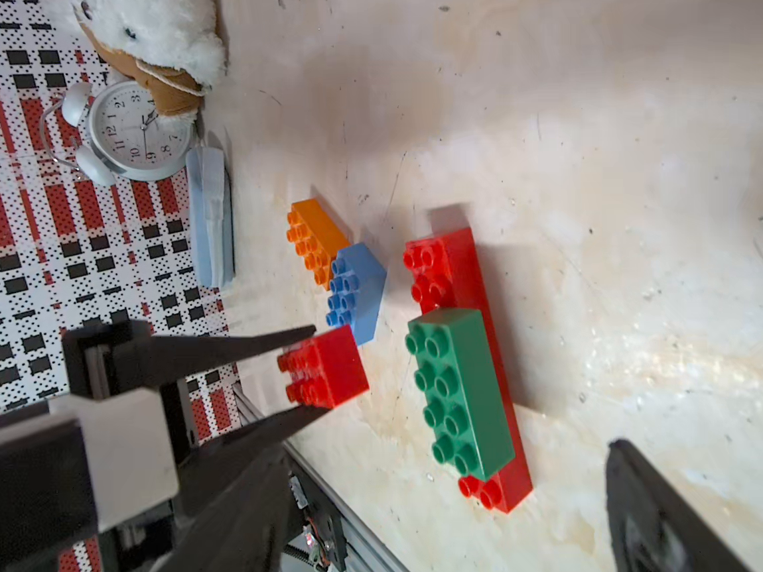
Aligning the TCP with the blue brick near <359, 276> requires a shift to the left.
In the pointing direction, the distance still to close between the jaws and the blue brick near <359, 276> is 17.7 cm.
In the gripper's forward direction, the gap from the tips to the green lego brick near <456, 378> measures 8.0 cm.
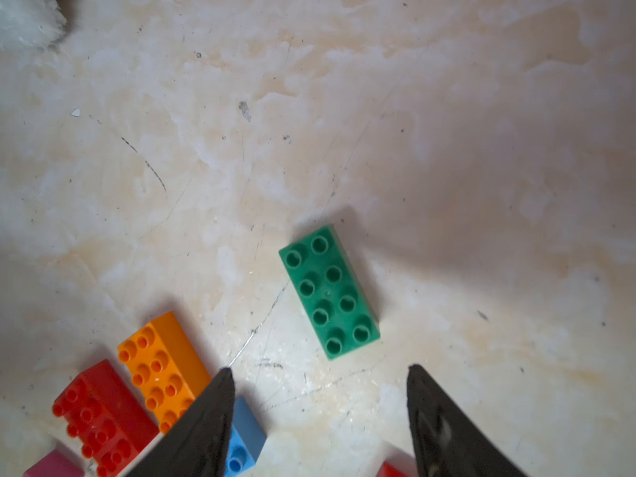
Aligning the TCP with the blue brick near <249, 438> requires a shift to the left.
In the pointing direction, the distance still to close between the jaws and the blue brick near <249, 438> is 3.4 cm.
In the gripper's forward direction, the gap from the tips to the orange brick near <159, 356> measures 5.3 cm.
